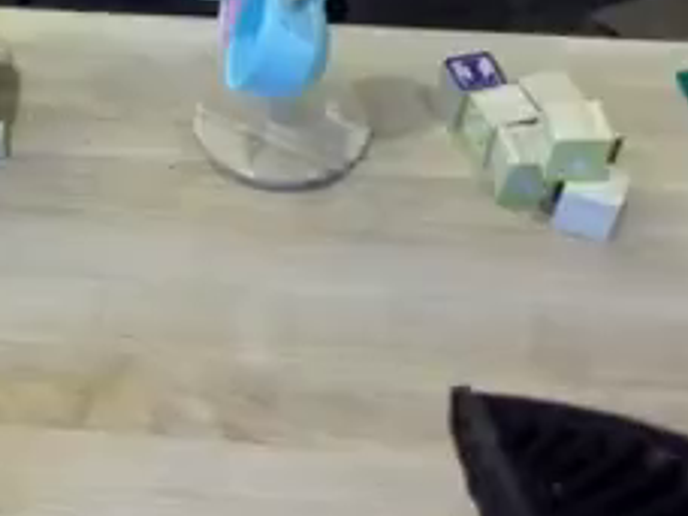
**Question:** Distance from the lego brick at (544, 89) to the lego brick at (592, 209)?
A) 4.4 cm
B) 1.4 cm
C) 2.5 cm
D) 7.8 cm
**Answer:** D) 7.8 cm

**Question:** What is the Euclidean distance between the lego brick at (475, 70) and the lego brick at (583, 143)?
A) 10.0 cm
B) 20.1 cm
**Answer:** A) 10.0 cm

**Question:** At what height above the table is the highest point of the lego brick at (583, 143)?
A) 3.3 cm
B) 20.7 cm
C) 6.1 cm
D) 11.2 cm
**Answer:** C) 6.1 cm

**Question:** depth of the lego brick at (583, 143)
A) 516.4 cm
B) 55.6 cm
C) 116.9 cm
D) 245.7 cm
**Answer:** B) 55.6 cm

